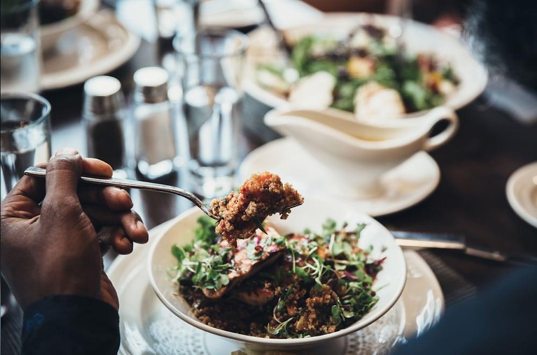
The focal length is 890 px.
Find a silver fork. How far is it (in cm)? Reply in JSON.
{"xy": [133, 186], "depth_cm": 58.3}
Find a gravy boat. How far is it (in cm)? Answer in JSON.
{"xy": [361, 143], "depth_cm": 76.9}
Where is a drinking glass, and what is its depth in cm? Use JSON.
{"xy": [212, 105], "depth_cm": 82.1}
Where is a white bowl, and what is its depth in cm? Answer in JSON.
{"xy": [294, 223], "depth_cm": 70.0}
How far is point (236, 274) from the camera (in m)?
0.62
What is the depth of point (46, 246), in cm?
55.5
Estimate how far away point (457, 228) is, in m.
0.77
